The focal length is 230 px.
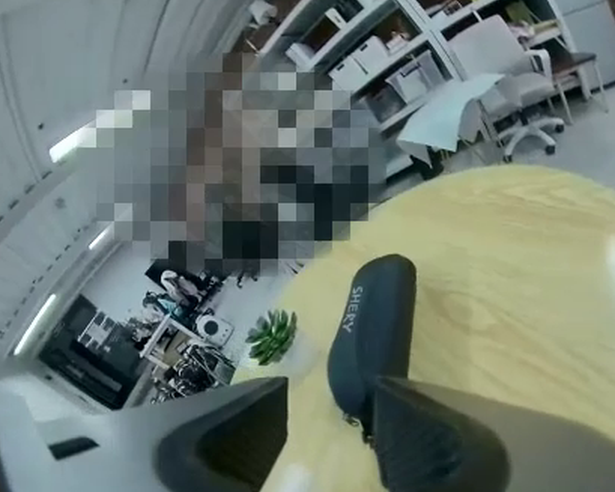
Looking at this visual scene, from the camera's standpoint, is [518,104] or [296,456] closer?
[296,456]

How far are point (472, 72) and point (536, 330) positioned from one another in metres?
1.933

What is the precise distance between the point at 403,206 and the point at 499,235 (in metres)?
0.202

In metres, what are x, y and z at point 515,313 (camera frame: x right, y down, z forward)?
(0.162, 0.051, 0.132)

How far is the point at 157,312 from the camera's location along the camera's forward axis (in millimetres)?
3341

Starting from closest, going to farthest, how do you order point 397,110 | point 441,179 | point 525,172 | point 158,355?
1. point 525,172
2. point 441,179
3. point 397,110
4. point 158,355

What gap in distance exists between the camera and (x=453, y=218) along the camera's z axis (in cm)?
26.5

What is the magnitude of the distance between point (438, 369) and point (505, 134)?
1984mm

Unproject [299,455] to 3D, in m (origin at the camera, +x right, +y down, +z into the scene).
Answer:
(-0.012, 0.211, 0.178)

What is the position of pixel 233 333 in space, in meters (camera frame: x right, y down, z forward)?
(-0.906, 1.042, 2.592)

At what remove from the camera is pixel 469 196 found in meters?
0.269

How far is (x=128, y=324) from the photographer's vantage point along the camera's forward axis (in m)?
2.779

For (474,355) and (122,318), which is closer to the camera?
(474,355)

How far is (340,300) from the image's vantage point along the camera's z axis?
32.8cm

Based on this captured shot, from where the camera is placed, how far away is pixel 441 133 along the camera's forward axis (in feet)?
2.524

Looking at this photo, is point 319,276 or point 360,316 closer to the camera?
point 360,316

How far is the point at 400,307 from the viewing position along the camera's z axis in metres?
0.185

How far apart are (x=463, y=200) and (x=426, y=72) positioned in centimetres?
187.5

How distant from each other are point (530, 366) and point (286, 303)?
15.94 inches

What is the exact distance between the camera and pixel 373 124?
1916mm

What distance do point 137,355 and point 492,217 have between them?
5.922 metres

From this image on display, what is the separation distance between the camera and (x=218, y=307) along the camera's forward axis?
387.3cm

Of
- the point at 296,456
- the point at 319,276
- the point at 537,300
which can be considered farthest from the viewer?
the point at 319,276
